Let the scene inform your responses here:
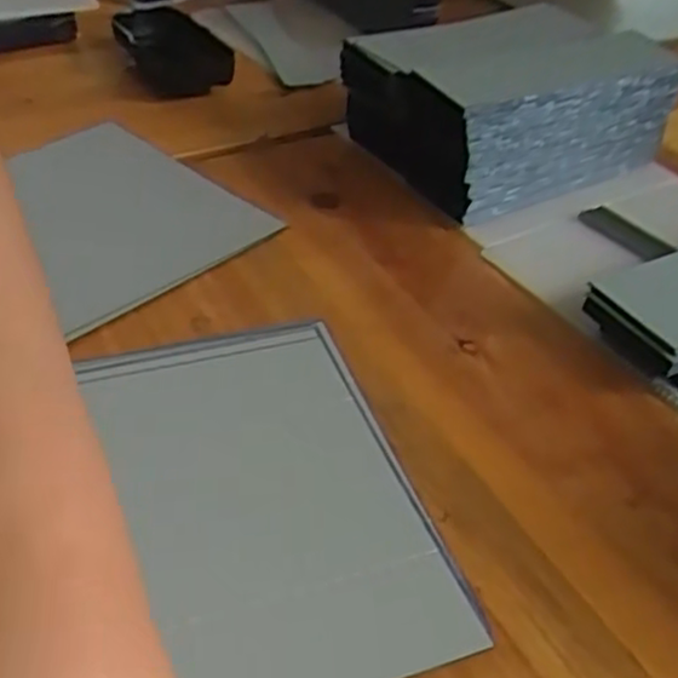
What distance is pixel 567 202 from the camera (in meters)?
0.47

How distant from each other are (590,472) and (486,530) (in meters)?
0.05

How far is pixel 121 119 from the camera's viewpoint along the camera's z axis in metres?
0.52

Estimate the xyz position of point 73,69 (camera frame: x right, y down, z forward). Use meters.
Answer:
(-0.191, -0.194, 0.591)

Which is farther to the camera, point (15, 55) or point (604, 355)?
point (15, 55)

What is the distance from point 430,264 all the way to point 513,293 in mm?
45

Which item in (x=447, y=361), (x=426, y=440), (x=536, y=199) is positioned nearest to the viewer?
(x=426, y=440)

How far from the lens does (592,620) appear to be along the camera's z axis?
0.28m

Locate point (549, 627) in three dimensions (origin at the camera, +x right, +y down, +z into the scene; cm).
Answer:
(7.0, 9.7, 27.4)

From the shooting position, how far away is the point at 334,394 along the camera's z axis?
35.6 centimetres

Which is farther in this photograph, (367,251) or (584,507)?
(367,251)

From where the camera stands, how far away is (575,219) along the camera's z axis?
0.46 m

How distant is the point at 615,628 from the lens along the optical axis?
0.28 meters

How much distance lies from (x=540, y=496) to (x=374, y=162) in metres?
0.26

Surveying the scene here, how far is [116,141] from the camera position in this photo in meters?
0.50

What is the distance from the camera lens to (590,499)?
315 mm

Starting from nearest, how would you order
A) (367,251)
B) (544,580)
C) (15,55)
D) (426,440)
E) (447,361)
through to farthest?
(544,580)
(426,440)
(447,361)
(367,251)
(15,55)

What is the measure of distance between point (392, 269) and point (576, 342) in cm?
9.6

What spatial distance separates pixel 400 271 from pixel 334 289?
36 millimetres

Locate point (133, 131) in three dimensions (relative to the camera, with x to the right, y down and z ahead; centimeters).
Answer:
(-12.9, -13.0, 51.7)

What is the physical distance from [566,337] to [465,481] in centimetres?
10.6

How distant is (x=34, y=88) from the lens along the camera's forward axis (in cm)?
57.1
